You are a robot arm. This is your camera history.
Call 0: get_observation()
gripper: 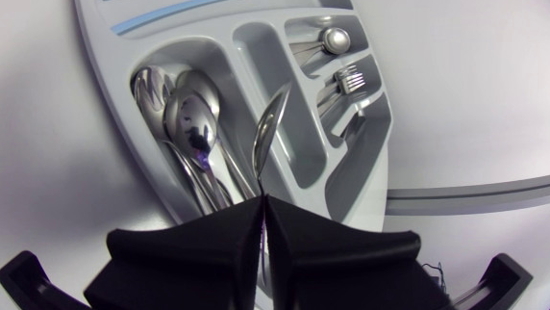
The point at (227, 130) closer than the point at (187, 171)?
No.

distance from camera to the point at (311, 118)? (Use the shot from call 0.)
17 cm.

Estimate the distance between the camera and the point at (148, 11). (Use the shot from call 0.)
11 cm.

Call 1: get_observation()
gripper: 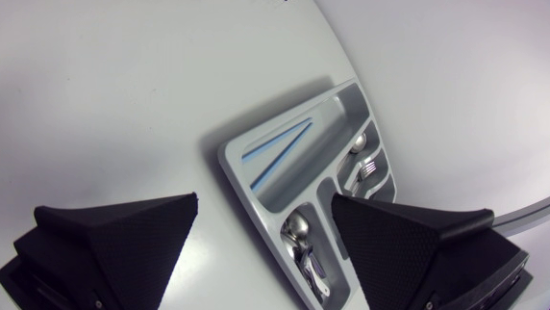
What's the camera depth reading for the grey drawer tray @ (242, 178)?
19 cm.

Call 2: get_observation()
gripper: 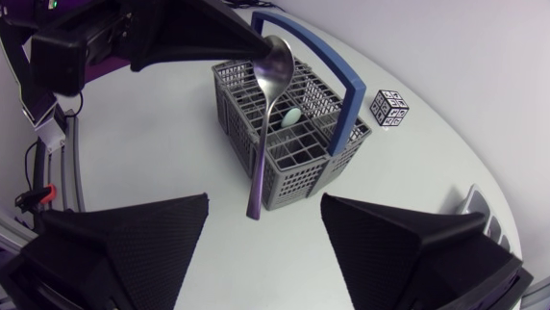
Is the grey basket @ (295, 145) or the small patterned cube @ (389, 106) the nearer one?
The grey basket.

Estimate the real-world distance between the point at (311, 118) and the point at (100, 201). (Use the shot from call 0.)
16 cm.

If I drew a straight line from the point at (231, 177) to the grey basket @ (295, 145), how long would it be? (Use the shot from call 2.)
14 cm.

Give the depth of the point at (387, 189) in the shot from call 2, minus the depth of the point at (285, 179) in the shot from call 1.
9 cm.

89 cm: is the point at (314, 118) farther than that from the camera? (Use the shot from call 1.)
No.

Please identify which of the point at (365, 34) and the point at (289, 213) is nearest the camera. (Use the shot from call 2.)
The point at (289, 213).

